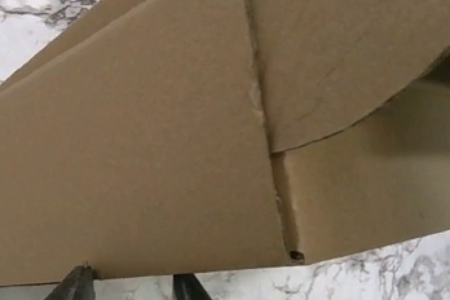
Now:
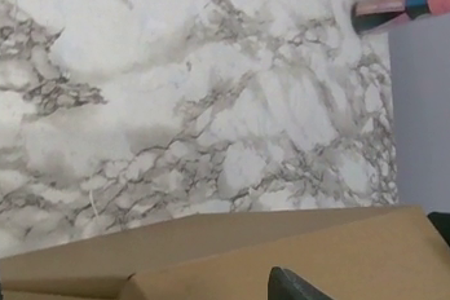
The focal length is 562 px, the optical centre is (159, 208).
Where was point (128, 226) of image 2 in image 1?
hidden
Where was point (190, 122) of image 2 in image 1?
hidden
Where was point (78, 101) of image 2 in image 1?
hidden
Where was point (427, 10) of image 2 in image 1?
out of view
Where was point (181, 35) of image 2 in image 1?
out of view
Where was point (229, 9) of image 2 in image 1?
out of view
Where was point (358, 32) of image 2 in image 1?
out of view
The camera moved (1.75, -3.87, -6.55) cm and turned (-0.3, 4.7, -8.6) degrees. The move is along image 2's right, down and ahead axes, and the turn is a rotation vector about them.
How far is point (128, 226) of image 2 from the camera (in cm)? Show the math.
Same point in image 1: hidden, so can't triangulate
Estimated depth ≈ 41.5 cm
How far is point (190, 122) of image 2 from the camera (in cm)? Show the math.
Same point in image 1: hidden, so can't triangulate
Estimated depth ≈ 47.2 cm
